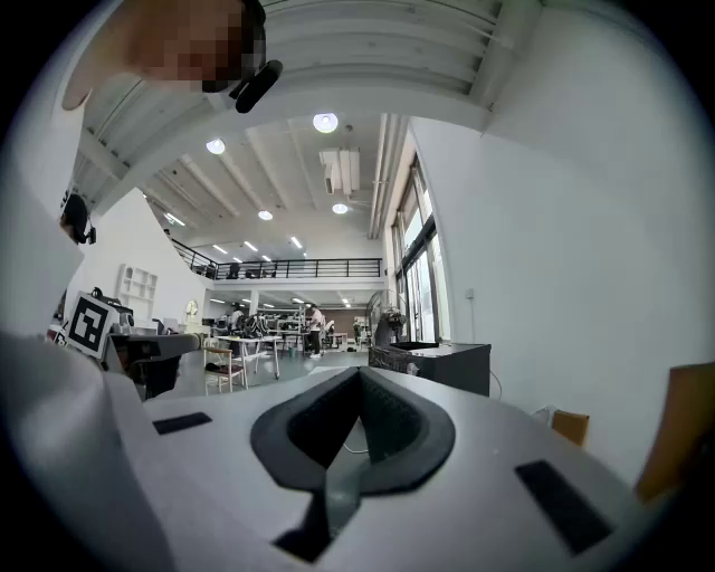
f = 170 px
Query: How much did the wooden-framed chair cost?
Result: The photo doesn't show what the chair cost, so I can't tell.
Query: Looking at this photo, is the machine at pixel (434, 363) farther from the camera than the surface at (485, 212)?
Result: nope
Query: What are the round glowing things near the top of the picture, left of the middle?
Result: They are ceiling lights.
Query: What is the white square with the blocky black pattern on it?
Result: It's a printed visual marker, like the fiducial tags that cameras use for tracking.
